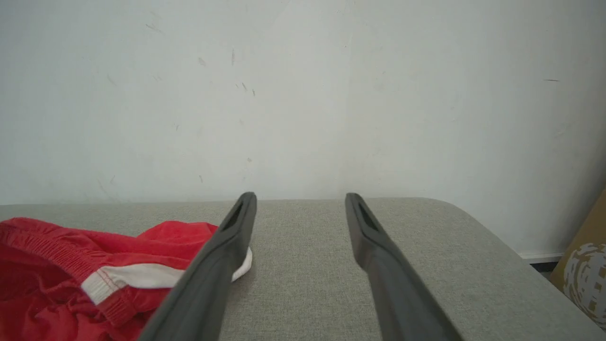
(1) Please report the distance between the lens and the spot at pixel (420, 89).
(A) 49 cm (B) 95 cm (C) 184 cm (D) 26 cm
Solution: (A)
(2) Estimate depth: the spot at pixel (524, 174).
(A) 58 cm (B) 27 cm (C) 39 cm (D) 85 cm
Solution: (A)
(3) What's the z-distance of the spot at pixel (60, 233) from the camera?
(A) 20 cm (B) 2 cm (C) 4 cm (D) 9 cm
Solution: (A)
(4) Which is closer to where the photo was taken from, the spot at pixel (190, 295) or the spot at pixel (298, 284)?
(A) the spot at pixel (190, 295) (B) the spot at pixel (298, 284)
Solution: (A)
(5) Depth reading at the spot at pixel (301, 174)?
(A) 14 cm (B) 28 cm (C) 58 cm (D) 120 cm
Solution: (C)
